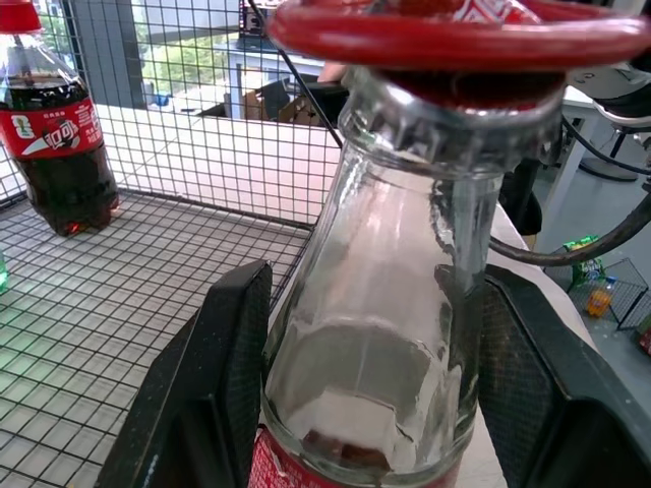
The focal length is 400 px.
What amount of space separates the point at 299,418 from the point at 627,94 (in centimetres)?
29.8

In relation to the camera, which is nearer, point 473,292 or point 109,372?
point 473,292

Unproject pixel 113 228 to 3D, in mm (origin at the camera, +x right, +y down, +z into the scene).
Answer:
(-176, -13, 333)

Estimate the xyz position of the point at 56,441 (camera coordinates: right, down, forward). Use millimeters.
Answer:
(-121, 89, 180)

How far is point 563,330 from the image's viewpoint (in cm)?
6.5

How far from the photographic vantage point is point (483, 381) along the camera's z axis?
80 mm

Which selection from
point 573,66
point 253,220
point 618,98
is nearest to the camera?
point 573,66

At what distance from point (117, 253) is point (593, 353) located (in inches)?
12.38

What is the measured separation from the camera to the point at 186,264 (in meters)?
0.297

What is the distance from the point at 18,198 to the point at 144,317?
0.678ft

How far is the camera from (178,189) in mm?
389

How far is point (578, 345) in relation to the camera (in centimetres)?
6.3

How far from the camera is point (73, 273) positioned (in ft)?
0.917

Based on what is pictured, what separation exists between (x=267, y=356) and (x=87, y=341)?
19.5cm

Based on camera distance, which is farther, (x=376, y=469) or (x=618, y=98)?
(x=618, y=98)

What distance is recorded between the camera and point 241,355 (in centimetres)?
7.1

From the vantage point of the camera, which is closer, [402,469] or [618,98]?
[402,469]

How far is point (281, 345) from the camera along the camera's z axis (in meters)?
0.081

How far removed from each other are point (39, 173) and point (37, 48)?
0.081 metres

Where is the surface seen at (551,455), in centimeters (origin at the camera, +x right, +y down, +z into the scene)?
(3.5, 3.3, 6.2)

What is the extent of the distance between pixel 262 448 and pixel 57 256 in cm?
28.1

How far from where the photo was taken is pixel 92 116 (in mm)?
286

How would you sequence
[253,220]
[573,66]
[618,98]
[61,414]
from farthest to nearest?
[253,220] > [618,98] > [61,414] > [573,66]
